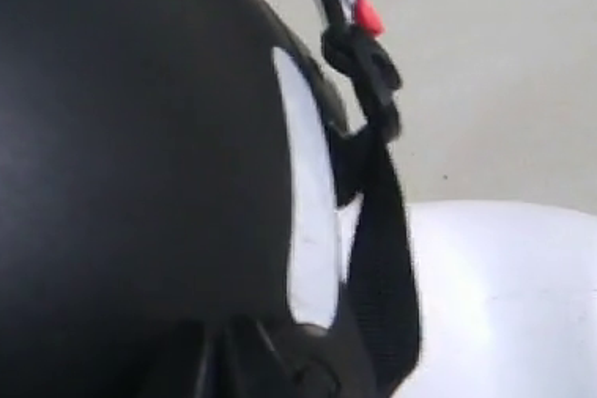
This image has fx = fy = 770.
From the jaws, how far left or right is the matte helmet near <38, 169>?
left 1.0 in
